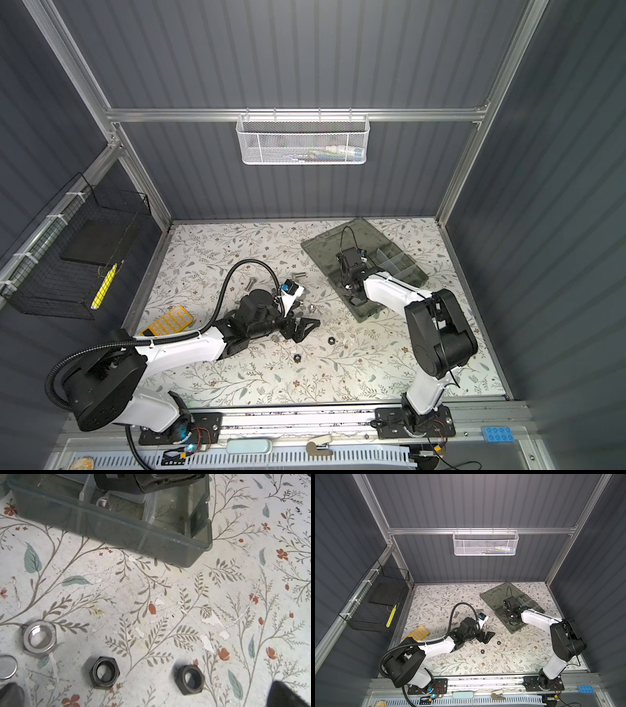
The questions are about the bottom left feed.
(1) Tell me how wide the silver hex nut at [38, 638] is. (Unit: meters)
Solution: roughly 0.024 m
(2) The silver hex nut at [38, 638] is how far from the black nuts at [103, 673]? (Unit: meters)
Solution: 0.057 m or so.
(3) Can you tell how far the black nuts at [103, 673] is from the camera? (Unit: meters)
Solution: I'd estimate 0.200 m.
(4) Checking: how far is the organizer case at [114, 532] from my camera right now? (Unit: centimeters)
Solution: I'd estimate 24.5 cm.
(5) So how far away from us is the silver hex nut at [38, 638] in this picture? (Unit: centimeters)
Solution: About 19.4 cm.
